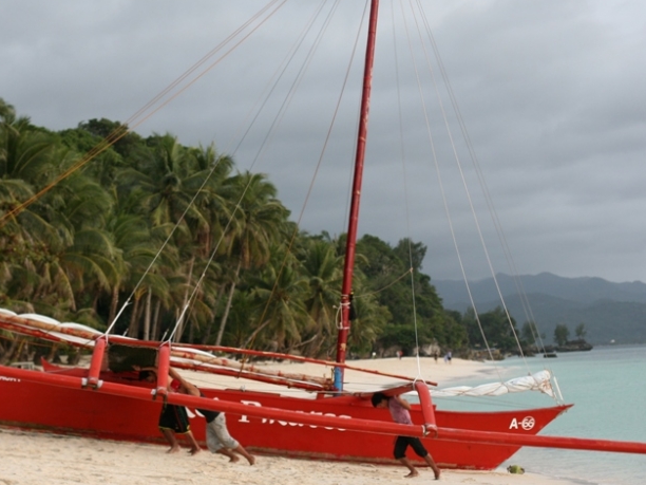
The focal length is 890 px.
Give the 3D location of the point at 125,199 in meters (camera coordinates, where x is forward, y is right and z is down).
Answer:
(44.76, -10.07, -2.19)

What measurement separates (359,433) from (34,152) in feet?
69.6

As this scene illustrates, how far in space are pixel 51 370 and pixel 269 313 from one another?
111 ft

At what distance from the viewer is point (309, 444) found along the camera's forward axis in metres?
12.0

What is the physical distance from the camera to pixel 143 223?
39.9 metres

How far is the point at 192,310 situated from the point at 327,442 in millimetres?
25732

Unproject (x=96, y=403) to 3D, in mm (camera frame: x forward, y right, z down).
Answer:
(11547, -2960, 2102)

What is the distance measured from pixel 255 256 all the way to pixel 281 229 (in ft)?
13.4

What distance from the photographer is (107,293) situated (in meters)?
42.0

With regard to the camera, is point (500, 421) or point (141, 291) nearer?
point (500, 421)

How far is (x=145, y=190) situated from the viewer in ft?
138

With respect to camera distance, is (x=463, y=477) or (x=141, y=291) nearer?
(x=463, y=477)

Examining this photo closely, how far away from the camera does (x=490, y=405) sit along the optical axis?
116 feet

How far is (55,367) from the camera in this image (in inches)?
530

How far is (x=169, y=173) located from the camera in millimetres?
41619

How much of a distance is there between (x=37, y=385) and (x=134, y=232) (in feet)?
81.0

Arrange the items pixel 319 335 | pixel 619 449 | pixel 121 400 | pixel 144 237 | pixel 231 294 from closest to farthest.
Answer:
pixel 619 449, pixel 121 400, pixel 144 237, pixel 231 294, pixel 319 335

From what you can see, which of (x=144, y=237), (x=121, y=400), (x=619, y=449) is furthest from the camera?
(x=144, y=237)

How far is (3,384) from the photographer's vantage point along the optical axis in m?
11.3

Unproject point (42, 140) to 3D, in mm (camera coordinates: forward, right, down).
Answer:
(30301, -9753, -3559)

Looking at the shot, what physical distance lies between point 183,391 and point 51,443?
5.58 feet

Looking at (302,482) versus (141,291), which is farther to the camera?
(141,291)

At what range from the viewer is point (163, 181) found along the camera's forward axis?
41913 mm
